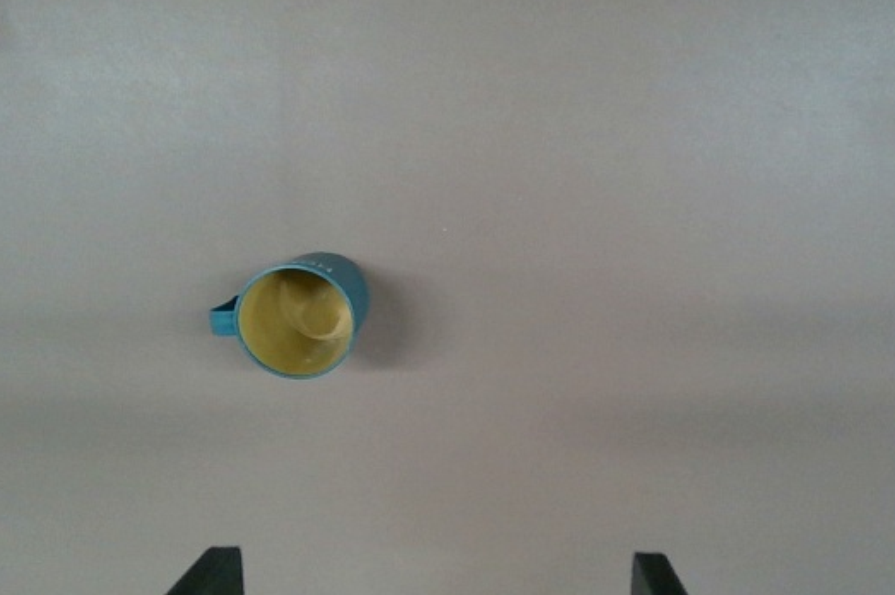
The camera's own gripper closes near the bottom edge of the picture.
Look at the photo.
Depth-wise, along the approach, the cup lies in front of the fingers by 38.6 cm.
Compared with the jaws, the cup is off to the left.
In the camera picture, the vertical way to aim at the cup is up.
